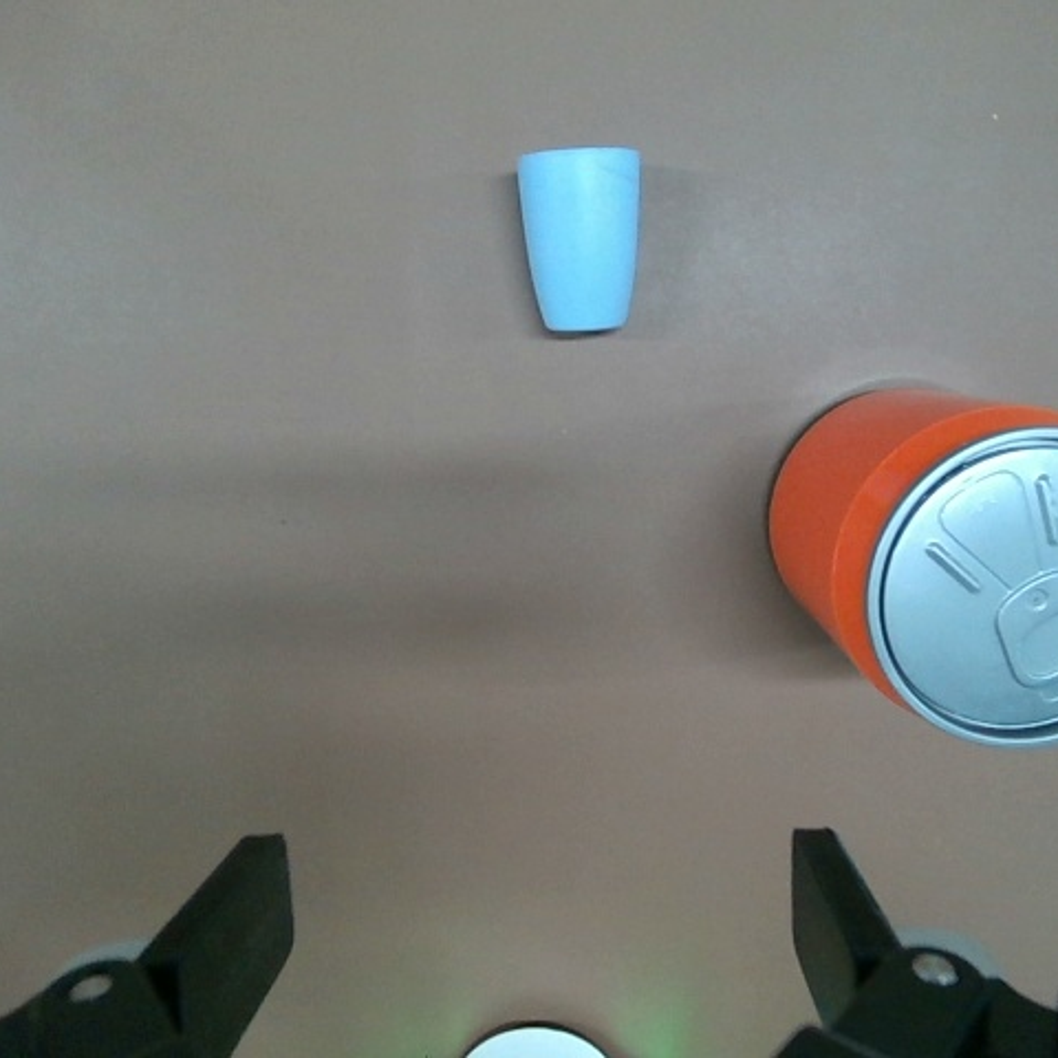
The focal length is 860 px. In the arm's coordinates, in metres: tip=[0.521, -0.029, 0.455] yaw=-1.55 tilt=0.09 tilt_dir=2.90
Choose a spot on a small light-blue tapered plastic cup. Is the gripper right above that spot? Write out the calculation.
Small light-blue tapered plastic cup: pixel (580, 192)
Where the gripper would land: (591, 487)
Offset right in the picture ~ -0.003 m
Offset up in the picture ~ 0.187 m
Picture right, in the arm's axes = (cos(yaw), sin(yaw)) = (cos(-1.55), sin(-1.55)) = (0.021, -1.000)
Picture up, in the arm's axes = (-sin(yaw), cos(yaw)) = (1.000, 0.021)
Move = offset right * picture right + offset up * picture up = -0.003 * (0.021, -1.000) + 0.187 * (1.000, 0.021) = (0.187, 0.007) m
Goal = tip + move = (0.521, -0.029) + (0.187, 0.007) = (0.708, -0.022) m
Distance to move = sqrt(0.187**2 + 0.007**2) = 0.187 m
Lined up (within 0.02 m)? 0.187 >= 0.02, so no
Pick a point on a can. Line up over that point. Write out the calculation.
Can: pixel (986, 552)
Where the gripper would land: (591, 487)
Offset right in the picture ~ 0.197 m
Offset up in the picture ~ -0.003 m
Picture right, in the arm's axes = (cos(yaw), sin(yaw)) = (cos(-1.55), sin(-1.55)) = (0.021, -1.000)
Picture up, in the arm's axes = (-sin(yaw), cos(yaw)) = (1.000, 0.021)
Move = offset right * picture right + offset up * picture up = 0.197 * (0.021, -1.000) + (-0.003) * (1.000, 0.021) = (0.001, -0.197) m
Goal = tip + move = (0.521, -0.029) + (0.001, -0.197) = (0.522, -0.226) m
Distance to move = sqrt(0.001**2 + (-0.197)**2) = 0.197 m
Lined up before the move (within 0.02 m)? 0.197 >= 0.02, so no
